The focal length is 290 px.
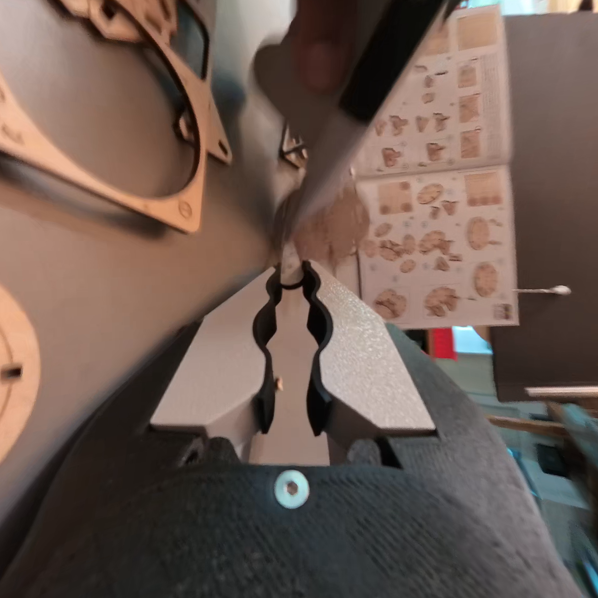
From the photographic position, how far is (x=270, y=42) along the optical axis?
0.356ft

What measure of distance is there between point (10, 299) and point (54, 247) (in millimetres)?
15

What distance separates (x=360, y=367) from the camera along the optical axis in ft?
0.259

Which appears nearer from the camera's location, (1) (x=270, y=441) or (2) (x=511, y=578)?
(2) (x=511, y=578)

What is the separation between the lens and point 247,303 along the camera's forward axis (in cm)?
10.2

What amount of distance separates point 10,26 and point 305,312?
17.1cm

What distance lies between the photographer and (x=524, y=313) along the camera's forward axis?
34.7 cm

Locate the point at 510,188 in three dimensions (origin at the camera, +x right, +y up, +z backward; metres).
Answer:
(0.236, 0.125, -0.323)

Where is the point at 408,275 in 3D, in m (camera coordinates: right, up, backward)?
(0.128, 0.028, -0.338)

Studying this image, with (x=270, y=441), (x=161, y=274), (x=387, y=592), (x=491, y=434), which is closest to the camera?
(x=387, y=592)

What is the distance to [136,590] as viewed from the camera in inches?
1.58

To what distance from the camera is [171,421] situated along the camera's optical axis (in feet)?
0.212

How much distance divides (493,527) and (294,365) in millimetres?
137

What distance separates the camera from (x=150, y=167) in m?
0.090

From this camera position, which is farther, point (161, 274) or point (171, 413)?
point (161, 274)

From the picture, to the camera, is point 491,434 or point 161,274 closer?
point 491,434

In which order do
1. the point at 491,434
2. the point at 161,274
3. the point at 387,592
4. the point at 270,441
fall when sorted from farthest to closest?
the point at 270,441 → the point at 161,274 → the point at 491,434 → the point at 387,592

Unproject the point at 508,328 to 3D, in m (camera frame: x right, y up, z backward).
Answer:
(0.248, -0.034, -0.348)

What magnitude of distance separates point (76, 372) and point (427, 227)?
0.346m

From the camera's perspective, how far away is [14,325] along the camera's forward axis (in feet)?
0.190

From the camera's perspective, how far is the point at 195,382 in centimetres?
7.4

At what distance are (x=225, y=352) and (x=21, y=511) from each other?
0.053m

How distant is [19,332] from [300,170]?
0.181 meters
